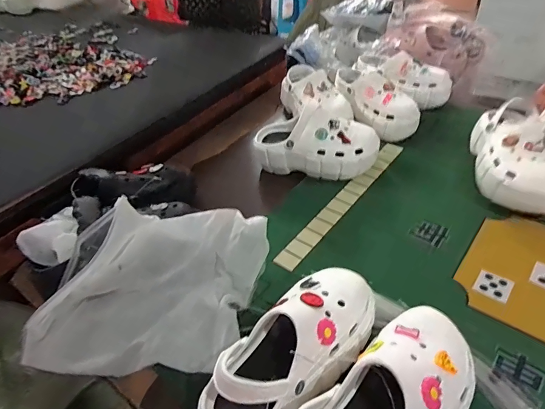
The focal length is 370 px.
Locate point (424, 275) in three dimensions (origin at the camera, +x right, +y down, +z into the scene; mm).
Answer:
(225, 105, 550)

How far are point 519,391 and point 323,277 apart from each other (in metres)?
0.253

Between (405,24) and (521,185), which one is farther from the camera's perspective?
(405,24)

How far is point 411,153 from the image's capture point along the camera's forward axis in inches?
30.78

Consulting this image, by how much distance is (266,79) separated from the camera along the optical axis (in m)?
1.079

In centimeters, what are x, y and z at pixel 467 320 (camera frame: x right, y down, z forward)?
(26.0, 15.5, 49.5)

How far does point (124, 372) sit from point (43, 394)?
0.589ft

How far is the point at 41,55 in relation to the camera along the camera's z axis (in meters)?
1.095

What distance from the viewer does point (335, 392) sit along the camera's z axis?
1.192 ft

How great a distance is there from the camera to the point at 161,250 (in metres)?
0.533

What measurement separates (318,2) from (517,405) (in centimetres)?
151.0

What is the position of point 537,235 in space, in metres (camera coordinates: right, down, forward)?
(0.425, 0.049, 0.596)

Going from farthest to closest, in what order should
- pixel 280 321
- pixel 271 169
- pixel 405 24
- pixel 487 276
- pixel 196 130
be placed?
1. pixel 405 24
2. pixel 196 130
3. pixel 271 169
4. pixel 487 276
5. pixel 280 321

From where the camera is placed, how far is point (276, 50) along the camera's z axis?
107.7 centimetres

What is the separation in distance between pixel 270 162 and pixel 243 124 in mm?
263

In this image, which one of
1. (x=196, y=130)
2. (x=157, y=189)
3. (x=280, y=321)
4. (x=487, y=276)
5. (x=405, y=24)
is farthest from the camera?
(x=405, y=24)

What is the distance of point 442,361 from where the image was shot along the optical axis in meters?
0.378

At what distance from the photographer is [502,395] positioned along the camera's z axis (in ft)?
1.353

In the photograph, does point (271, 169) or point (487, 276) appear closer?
point (487, 276)

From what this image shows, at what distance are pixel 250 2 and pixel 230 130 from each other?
82.2 centimetres

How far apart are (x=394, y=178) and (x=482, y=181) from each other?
0.506 feet

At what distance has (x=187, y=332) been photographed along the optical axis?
0.477m

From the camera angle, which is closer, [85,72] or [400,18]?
[85,72]
